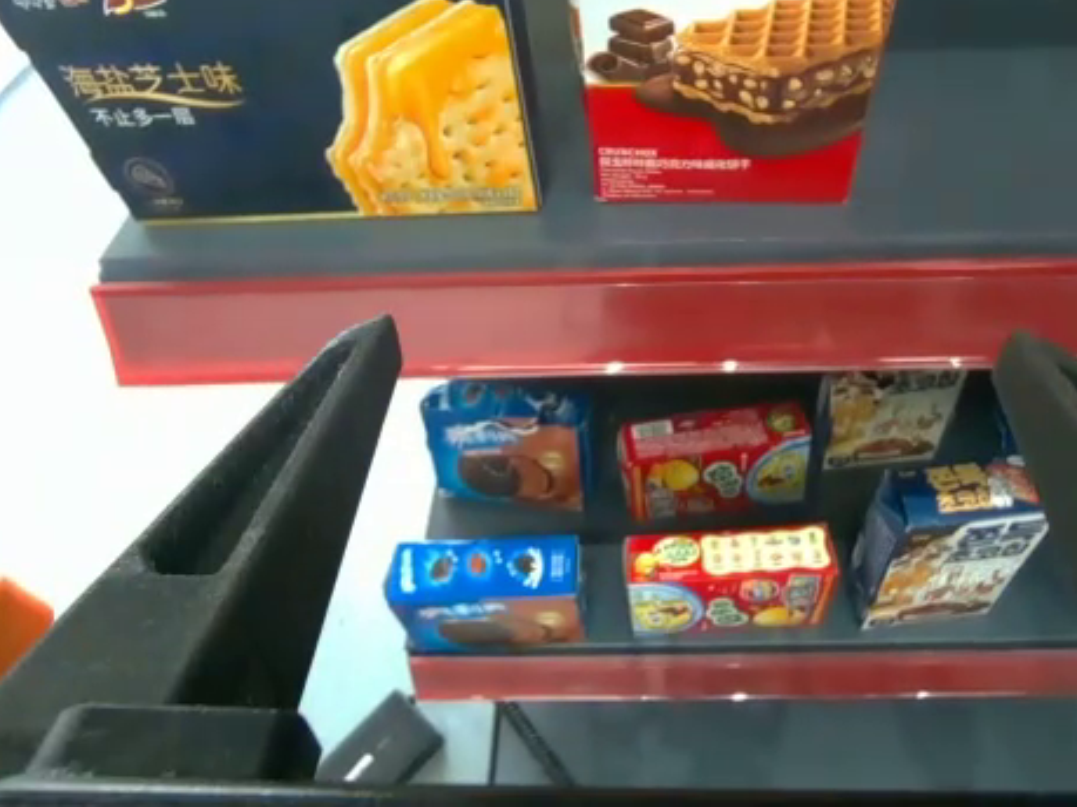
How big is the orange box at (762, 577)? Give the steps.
True span ≈ 14.5 cm
Edges: (626, 587), (839, 572)
Span in the image = √((839 − 626)² + (587 − 572)²) = 214 px
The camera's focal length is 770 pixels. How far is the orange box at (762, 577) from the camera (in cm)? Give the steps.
Distance from the camera = focal length × true span ÷ span in the image = 770 × 14.5 ÷ 214 = 52.2 cm
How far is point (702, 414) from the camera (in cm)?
59.0
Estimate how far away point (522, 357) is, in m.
0.289
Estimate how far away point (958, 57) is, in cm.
34.8
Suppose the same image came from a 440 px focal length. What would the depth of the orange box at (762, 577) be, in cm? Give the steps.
Distance from the camera = focal length × true span ÷ span in the image = 440 × 14.5 ÷ 214 = 29.8 cm
